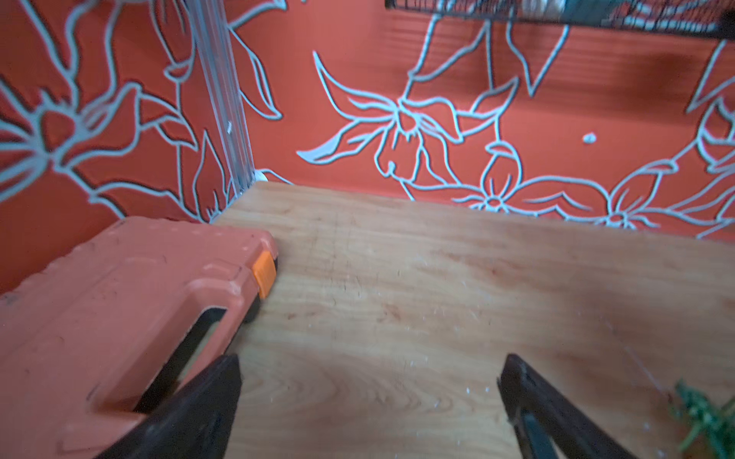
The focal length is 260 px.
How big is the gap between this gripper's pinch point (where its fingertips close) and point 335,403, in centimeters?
15.9

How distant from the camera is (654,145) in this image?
426 mm

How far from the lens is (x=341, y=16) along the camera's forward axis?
1.245ft

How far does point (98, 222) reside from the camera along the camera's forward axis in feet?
0.929

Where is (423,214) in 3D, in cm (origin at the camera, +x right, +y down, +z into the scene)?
(9.4, -1.4, 46.5)

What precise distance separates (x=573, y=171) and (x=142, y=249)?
2.103 feet

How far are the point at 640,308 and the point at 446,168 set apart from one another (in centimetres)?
32.5

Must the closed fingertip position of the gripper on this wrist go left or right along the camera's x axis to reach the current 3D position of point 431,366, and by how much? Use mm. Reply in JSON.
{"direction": "right", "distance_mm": 58}

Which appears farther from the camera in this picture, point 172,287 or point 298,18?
point 298,18

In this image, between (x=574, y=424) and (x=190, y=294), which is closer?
(x=574, y=424)

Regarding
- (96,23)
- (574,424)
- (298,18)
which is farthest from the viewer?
(298,18)

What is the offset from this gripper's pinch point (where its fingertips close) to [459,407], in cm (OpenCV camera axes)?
(7.7, 10.0, 12.9)

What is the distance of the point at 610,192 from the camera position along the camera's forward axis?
474mm

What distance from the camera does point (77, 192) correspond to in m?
0.262

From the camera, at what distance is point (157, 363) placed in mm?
191

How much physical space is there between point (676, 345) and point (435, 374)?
0.929ft

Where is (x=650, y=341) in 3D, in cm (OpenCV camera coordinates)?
(31.4, 12.6, 28.9)

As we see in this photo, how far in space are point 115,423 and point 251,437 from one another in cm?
8.6

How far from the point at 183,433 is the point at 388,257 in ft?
1.006

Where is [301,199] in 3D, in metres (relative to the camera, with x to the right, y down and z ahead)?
(-0.131, -0.040, 0.477)

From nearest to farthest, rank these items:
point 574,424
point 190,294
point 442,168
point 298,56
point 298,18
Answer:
point 574,424, point 190,294, point 298,18, point 298,56, point 442,168

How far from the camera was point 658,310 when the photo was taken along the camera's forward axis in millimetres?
326

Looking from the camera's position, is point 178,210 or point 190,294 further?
point 178,210

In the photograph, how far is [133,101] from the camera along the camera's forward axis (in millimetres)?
307

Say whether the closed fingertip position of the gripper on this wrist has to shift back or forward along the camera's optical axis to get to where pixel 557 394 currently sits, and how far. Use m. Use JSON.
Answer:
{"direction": "back", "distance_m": 0.021}

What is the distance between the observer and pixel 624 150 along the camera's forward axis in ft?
1.428

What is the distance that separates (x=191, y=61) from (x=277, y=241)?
27.9cm
